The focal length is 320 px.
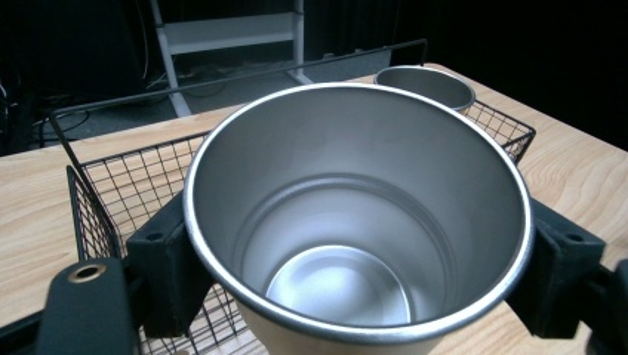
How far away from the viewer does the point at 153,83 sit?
185.9 centimetres

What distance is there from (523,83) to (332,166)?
3.708 ft

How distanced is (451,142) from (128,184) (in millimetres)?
341

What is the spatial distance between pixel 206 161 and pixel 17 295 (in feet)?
0.896

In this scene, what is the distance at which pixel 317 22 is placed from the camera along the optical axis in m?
2.199

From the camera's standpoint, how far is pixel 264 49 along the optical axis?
2211mm

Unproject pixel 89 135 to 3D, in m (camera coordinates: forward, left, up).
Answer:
(1.506, 1.060, 0.201)

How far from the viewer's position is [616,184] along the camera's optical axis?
371 millimetres

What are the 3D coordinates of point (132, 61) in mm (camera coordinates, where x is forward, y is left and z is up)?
(1366, 777, 499)

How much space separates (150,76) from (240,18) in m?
0.661

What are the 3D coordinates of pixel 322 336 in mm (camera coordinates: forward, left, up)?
(46, -1, -23)

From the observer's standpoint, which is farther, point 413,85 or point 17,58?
point 17,58

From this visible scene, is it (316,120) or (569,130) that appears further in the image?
(569,130)

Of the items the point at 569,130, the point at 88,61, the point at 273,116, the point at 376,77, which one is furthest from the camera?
the point at 88,61

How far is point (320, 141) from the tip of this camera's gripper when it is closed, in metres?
0.027

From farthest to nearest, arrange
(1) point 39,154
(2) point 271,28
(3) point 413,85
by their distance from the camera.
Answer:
(2) point 271,28, (1) point 39,154, (3) point 413,85

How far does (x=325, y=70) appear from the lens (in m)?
2.135

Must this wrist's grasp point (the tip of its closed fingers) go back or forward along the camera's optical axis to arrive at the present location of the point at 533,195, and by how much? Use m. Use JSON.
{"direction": "forward", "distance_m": 0.235}

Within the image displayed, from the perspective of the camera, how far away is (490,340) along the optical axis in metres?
0.229

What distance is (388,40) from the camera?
2.445 metres

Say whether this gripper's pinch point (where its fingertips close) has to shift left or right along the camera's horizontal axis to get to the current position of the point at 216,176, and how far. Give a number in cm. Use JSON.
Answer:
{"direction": "left", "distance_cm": 3.2}

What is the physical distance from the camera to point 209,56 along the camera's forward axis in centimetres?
212.7

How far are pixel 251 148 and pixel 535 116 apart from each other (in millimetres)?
538

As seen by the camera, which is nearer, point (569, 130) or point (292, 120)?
point (292, 120)

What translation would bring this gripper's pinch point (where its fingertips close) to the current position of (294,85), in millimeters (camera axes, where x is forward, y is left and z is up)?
(1853, 133, 576)

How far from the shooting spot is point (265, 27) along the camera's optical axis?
1.707 meters

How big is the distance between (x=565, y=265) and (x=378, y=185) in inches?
2.03
